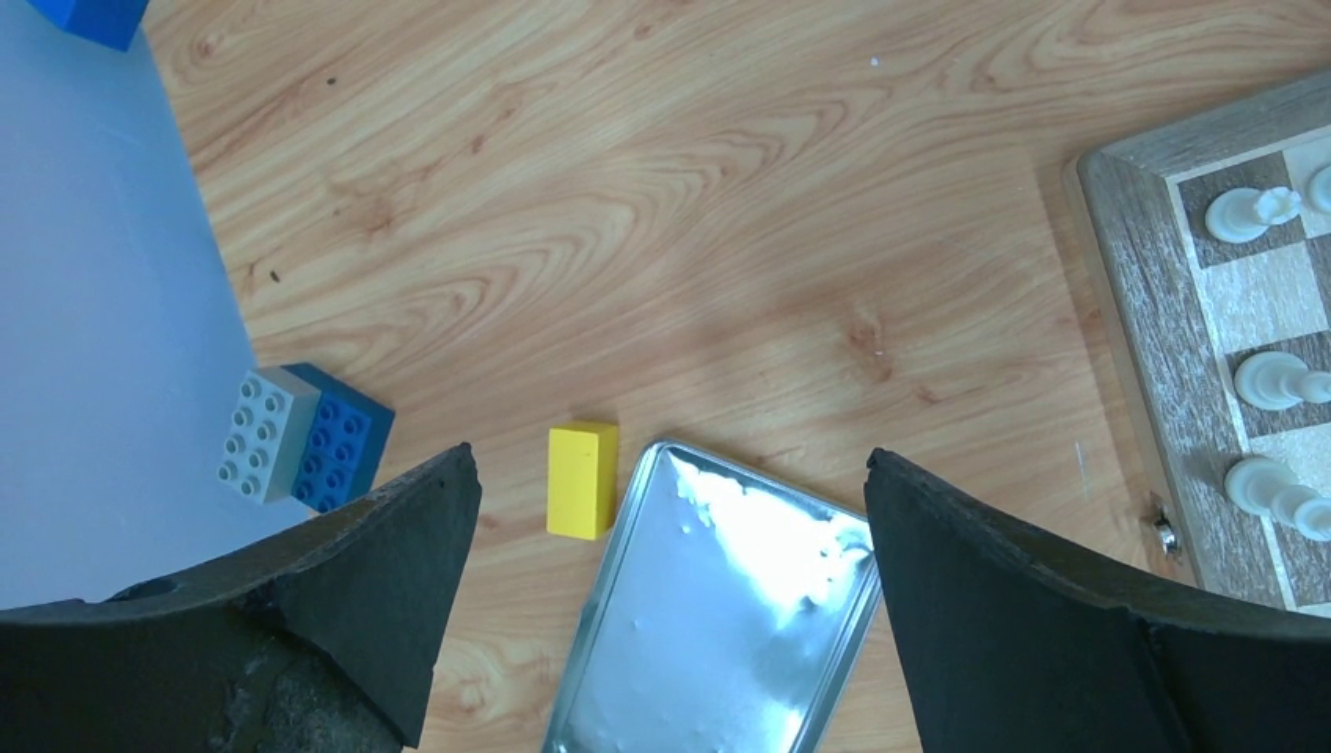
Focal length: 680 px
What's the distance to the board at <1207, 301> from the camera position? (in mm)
The board at <1207, 301> sits 231mm from the camera.
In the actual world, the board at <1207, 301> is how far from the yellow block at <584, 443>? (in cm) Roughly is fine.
The board at <1207, 301> and the yellow block at <584, 443> are 24cm apart.
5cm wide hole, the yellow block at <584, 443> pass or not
Yep.
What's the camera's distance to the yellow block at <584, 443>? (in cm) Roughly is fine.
Seen from the camera, the yellow block at <584, 443> lies at a depth of 30cm.
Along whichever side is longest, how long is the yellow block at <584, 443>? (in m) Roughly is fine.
Lengthwise, the yellow block at <584, 443> comes in at around 0.05m.
